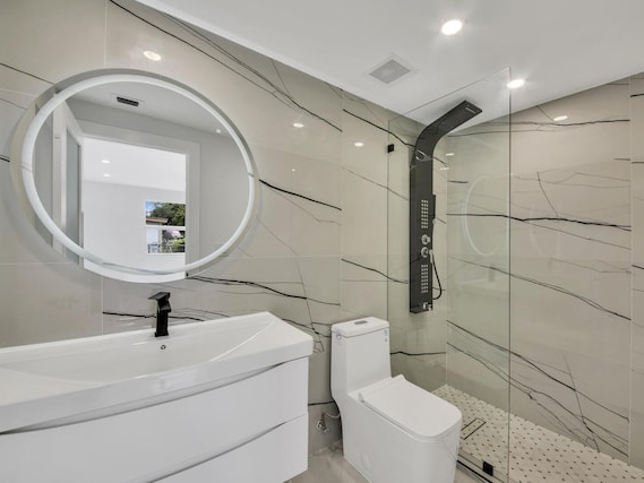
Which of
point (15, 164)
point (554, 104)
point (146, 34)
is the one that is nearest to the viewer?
point (15, 164)

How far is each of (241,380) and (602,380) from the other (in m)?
2.20

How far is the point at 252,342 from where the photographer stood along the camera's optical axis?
1.11 meters

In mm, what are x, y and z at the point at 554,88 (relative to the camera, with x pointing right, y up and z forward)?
(1507, 989, 1691)

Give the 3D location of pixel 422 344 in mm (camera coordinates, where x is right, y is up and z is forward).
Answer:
(777, -787, 2055)

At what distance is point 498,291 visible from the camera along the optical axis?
1676 millimetres

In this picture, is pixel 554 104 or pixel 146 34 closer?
pixel 146 34

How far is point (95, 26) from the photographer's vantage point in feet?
3.70

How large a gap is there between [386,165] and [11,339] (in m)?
2.05

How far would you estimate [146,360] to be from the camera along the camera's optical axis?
3.56 feet

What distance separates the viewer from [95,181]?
44.9 inches

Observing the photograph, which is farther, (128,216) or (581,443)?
(581,443)

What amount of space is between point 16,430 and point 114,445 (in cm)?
21

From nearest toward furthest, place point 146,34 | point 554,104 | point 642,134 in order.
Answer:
1. point 146,34
2. point 642,134
3. point 554,104

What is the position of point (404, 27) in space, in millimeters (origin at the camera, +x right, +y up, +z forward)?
(386, 988, 1247)

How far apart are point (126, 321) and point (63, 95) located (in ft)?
2.93

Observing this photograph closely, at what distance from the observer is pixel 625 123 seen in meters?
1.57

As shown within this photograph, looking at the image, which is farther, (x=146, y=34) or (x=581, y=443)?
(x=581, y=443)

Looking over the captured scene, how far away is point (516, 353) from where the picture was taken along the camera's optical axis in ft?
6.58

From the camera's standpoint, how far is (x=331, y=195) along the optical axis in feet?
5.60

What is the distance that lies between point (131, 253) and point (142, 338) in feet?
1.14

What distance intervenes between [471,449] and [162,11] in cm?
279

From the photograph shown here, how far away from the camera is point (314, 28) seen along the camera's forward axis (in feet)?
4.22
